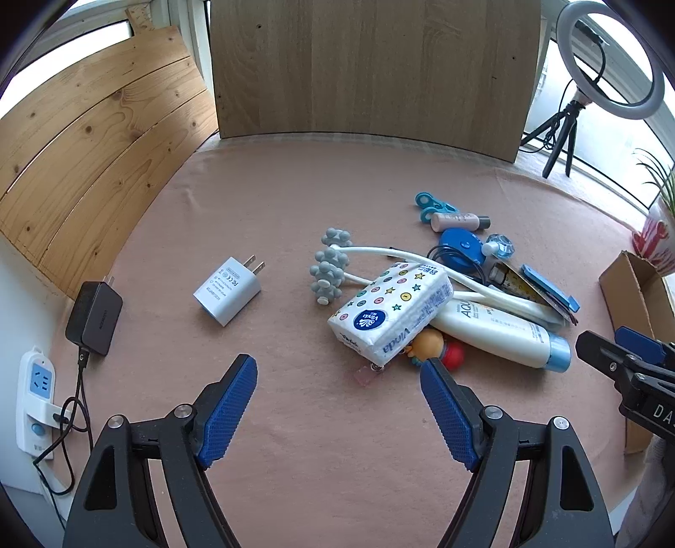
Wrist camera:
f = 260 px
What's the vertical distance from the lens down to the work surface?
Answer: 18.3 cm.
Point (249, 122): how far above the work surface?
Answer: 2.3 cm.
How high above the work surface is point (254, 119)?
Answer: 2.7 cm.
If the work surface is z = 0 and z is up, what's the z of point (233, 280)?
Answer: 2.3 cm.
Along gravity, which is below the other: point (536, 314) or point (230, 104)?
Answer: Point (536, 314).
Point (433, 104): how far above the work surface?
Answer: 6.9 cm.
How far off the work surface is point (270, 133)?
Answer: 0.0 cm.
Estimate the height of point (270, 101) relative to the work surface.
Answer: 5.8 cm.
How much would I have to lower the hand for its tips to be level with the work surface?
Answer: 5.4 cm.
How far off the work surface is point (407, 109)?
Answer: 5.1 cm.
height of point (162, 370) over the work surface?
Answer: 0.0 cm.
